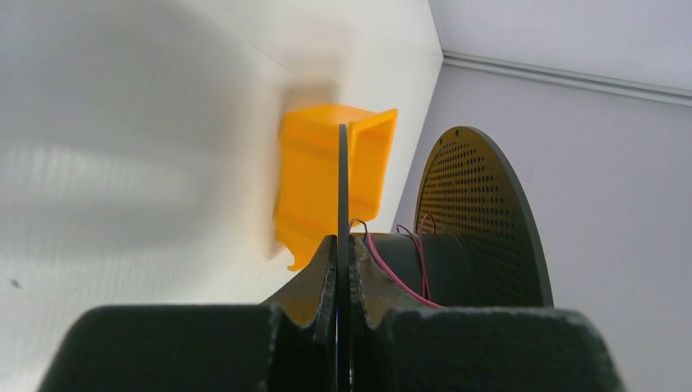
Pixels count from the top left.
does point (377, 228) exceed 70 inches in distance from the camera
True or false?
False
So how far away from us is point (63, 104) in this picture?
6.7 inches
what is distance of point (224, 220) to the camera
12.1 inches
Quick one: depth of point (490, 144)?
5.8 inches
